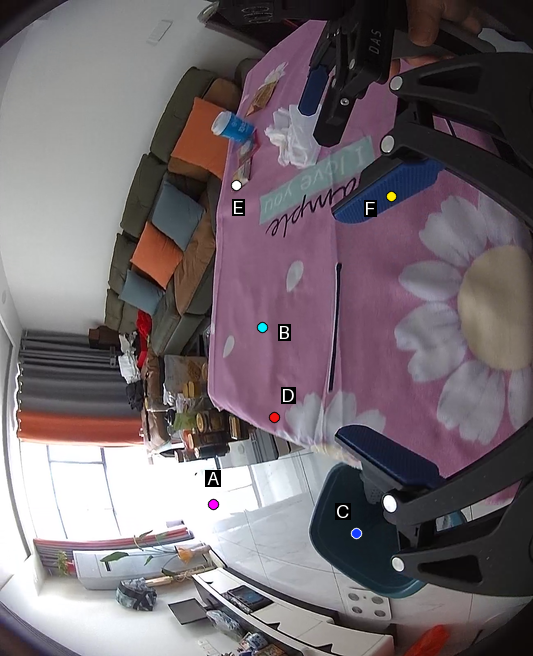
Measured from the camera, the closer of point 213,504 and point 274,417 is point 274,417.
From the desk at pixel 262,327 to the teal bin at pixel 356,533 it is thirty-five centimetres.
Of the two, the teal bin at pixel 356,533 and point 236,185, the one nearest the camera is the teal bin at pixel 356,533.
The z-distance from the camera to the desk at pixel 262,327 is thirty-three centimetres.
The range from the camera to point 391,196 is eight centimetres.
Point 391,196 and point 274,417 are twenty-seven centimetres apart.
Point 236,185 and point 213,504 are two hundred sixty-five centimetres apart.
